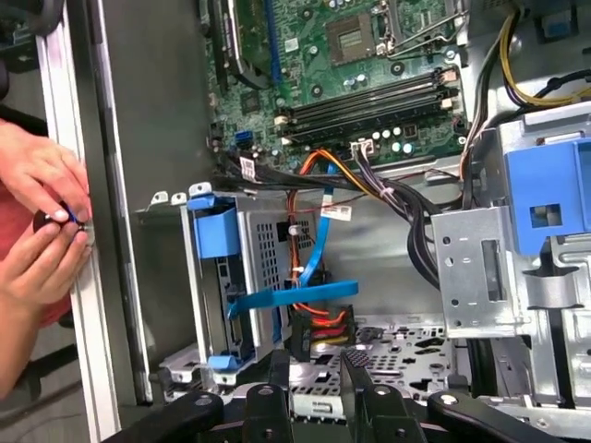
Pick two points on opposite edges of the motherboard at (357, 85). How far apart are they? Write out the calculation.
True size ≈ 25.0 cm
Opposite edges: (209, 85), (460, 85)
Size in pixels = 460 - 209 = 251 px
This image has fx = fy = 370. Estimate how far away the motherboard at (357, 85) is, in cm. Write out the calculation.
Distance = focal length * true size / size in pixels = 370 * 25.0 / 251 = 36.9 cm
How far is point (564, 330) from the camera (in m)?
0.160
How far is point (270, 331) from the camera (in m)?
0.256
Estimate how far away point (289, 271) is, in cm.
29.7
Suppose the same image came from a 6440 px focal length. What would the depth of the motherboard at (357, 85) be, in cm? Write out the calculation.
Distance = focal length * true size / size in pixels = 6440 * 25.0 / 251 = 641.4 cm
